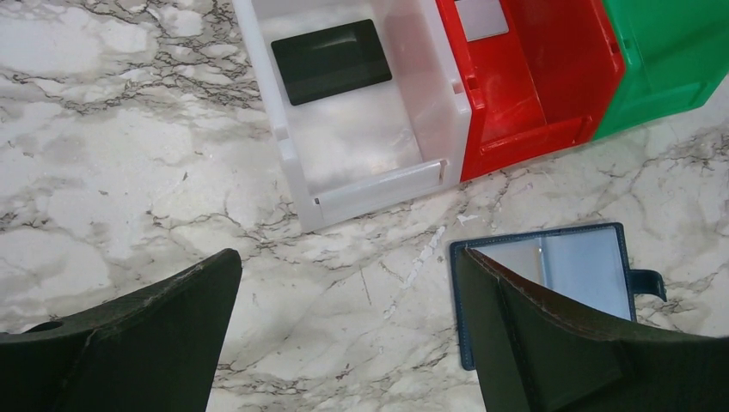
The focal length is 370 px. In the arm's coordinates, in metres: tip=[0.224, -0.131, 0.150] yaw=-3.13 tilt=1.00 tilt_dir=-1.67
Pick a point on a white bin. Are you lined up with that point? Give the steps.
White bin: at (370, 141)
Where the gripper would land if lowered vertically: (325, 255)
Error right in the image ≈ 0.034 m
Error up in the image ≈ 0.091 m
Image right, in the arm's axes = (cos(yaw), sin(yaw)) = (cos(-3.13), sin(-3.13)) = (-1.000, -0.012)
Image up, in the arm's axes = (-sin(yaw), cos(yaw)) = (0.012, -1.000)
Move = error right * image right + error up * image up = 0.034 * (-1.000, -0.012) + 0.091 * (0.012, -1.000) = (-0.033, -0.091) m
Target = tip + move = (0.224, -0.131) + (-0.033, -0.091) = (0.191, -0.222) m
Length of the move = sqrt((-0.033)^2 + (-0.091)^2) = 0.097 m
Lined up (within 0.02 m)? 0.097 >= 0.02, so no
